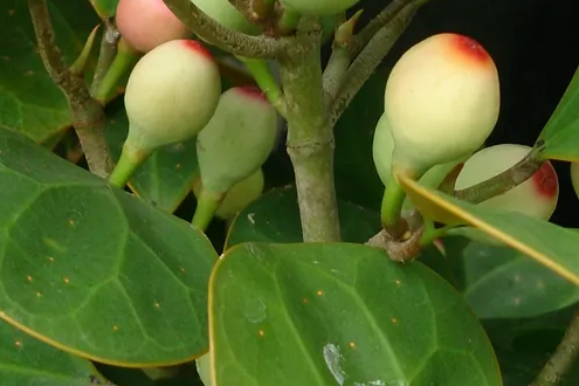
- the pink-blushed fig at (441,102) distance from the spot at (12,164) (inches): 2.1
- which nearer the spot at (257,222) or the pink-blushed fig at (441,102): pink-blushed fig at (441,102)
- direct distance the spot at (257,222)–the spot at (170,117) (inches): 1.7
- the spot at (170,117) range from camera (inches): 8.3
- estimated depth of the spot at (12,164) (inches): 8.0
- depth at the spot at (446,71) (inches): 7.4
